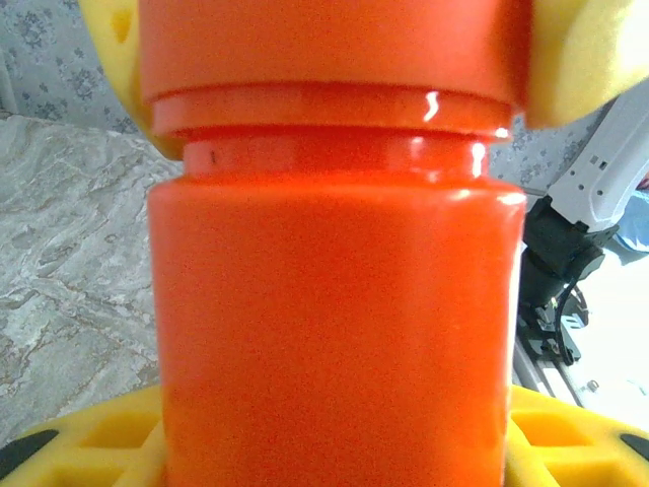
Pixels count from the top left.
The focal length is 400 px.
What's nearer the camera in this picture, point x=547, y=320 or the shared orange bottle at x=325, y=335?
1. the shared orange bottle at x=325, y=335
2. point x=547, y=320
1
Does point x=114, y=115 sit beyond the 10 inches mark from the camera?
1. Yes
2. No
1
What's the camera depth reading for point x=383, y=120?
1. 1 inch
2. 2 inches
2
